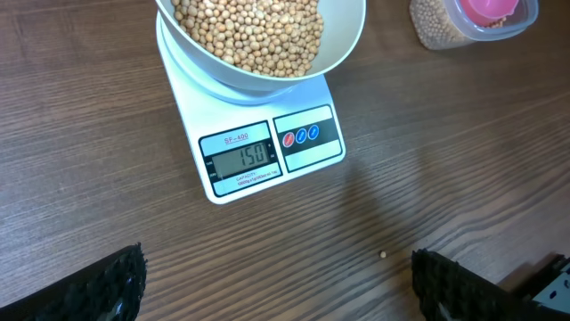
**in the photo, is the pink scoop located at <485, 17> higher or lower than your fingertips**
higher

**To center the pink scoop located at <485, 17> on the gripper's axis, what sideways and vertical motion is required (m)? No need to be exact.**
right 0.26; up 0.08

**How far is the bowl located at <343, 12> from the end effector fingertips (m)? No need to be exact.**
0.23

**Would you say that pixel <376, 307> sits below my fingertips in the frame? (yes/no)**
yes

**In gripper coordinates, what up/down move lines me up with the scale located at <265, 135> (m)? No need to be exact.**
down 0.03

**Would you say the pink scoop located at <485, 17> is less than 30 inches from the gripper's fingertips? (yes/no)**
yes

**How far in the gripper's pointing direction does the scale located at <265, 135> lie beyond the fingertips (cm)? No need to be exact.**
19

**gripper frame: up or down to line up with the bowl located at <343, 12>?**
up

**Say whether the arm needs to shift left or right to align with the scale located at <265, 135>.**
left

